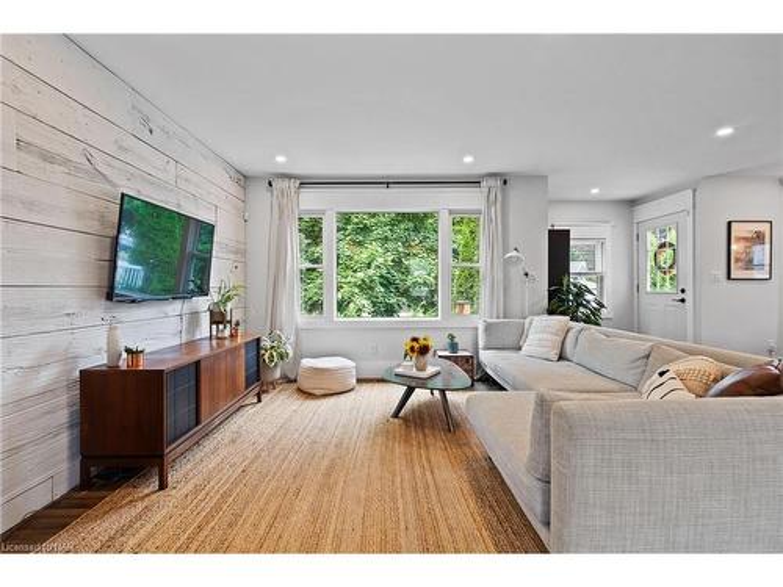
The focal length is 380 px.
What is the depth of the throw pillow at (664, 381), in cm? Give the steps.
Opposite edges: (641, 397), (694, 395)
True span ≈ 24.6 cm
Apparent span = √((694 − 641)² + (397 − 395)²) = 53 px
Distance = focal length × true span / apparent span = 380 × 24.6 / 53 = 176.4 cm
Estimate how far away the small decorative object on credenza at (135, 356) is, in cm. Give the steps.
Opposite edges: (135, 346), (135, 368)
True span ≈ 12.7 cm
Apparent span = 368 − 346 = 22 px
Distance = focal length × true span / apparent span = 380 × 12.7 / 22 = 219.4 cm
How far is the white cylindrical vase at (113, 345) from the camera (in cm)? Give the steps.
Opposite edges: (114, 323), (114, 367)
True span ≈ 24.5 cm
Apparent span = 367 − 323 = 44 px
Distance = focal length × true span / apparent span = 380 × 24.5 / 44 = 211.6 cm
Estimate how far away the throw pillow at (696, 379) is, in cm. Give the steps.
Opposite edges: (673, 362), (706, 394)
True span ≈ 21.5 cm
Apparent span = √((706 − 673)² + (394 − 362)²) = 46 px
Distance = focal length × true span / apparent span = 380 × 21.5 / 46 = 177.6 cm
